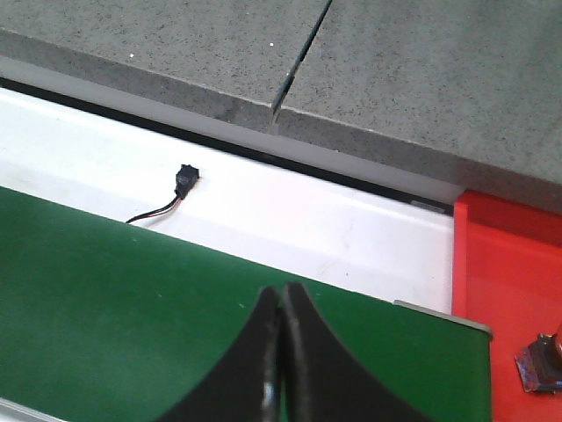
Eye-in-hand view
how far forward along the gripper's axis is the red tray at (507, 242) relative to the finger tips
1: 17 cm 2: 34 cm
2
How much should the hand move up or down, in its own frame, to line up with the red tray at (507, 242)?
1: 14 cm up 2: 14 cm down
2
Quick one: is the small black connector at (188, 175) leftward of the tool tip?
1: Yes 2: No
1
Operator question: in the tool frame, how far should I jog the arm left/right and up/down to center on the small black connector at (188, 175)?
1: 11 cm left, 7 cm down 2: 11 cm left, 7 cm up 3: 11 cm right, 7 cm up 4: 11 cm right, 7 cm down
1
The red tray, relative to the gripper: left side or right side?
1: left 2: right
2
